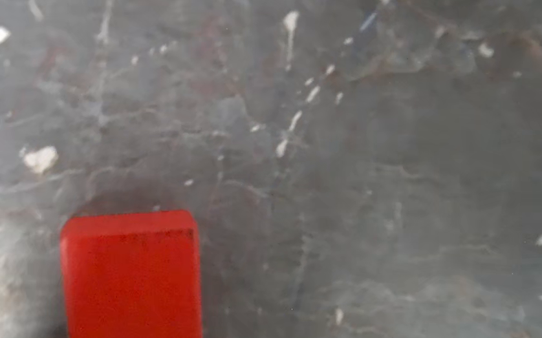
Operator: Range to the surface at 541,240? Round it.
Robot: 13 cm
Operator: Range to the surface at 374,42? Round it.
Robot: 11 cm
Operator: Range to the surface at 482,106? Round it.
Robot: 12 cm
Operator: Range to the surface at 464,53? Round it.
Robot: 12 cm
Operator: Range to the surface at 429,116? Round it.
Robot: 12 cm
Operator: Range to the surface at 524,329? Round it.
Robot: 14 cm
